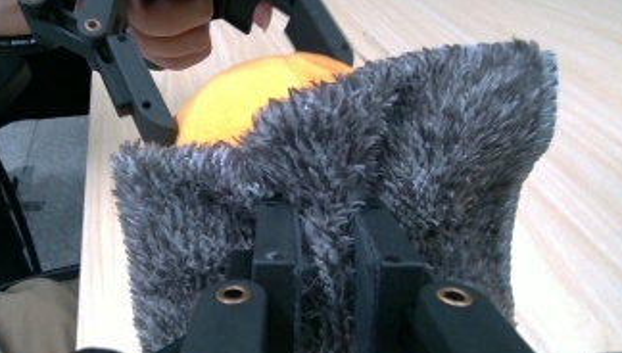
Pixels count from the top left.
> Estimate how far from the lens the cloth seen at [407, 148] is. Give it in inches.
3.9 in
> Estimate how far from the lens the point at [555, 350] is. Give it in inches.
8.0 in
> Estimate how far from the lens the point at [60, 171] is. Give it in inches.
53.6 in
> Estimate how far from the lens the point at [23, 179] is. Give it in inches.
52.8 in
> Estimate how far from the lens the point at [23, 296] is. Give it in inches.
12.4 in
